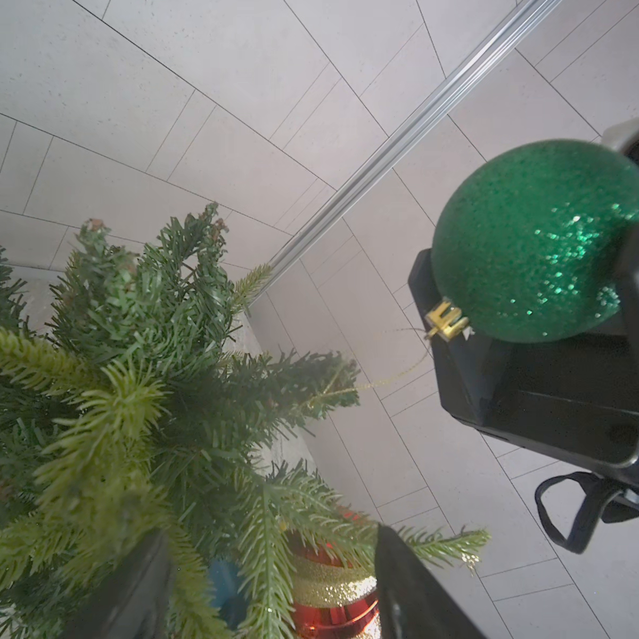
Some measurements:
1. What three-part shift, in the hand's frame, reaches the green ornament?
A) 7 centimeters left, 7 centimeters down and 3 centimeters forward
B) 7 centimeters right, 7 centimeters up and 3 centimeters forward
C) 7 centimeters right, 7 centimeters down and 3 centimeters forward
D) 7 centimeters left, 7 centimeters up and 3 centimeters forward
B
